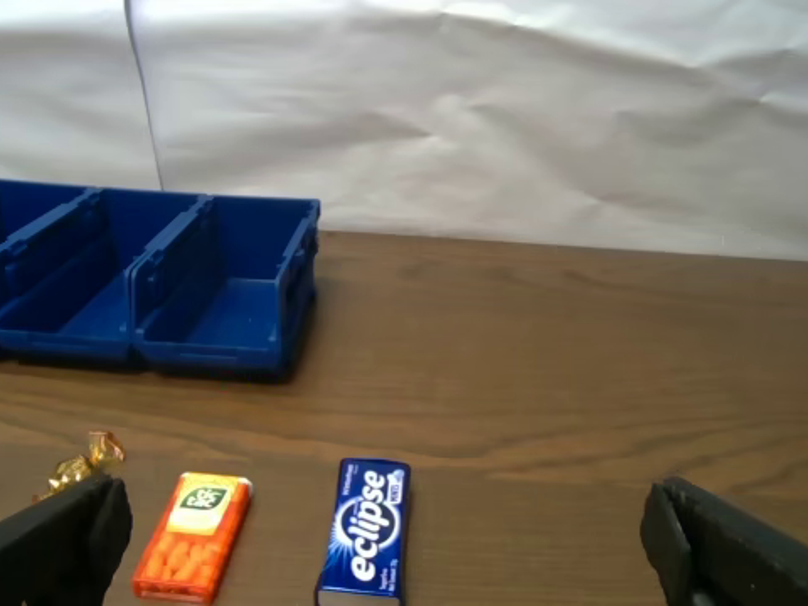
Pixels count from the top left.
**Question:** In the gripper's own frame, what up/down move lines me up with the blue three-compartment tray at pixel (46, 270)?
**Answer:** Down 95 mm

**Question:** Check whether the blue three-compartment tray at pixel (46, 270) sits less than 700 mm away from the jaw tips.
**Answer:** Yes

